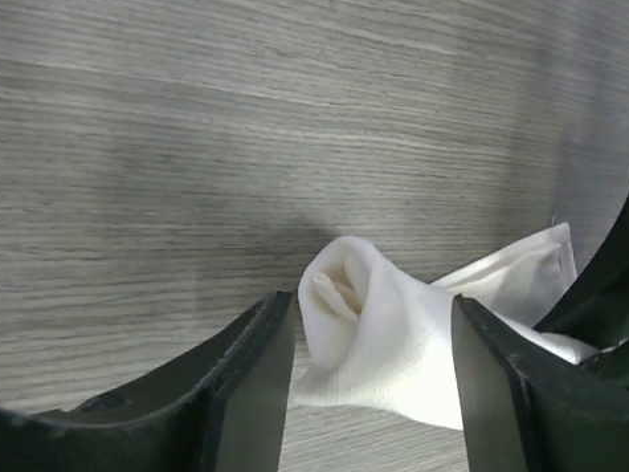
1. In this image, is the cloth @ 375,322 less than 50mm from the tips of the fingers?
yes
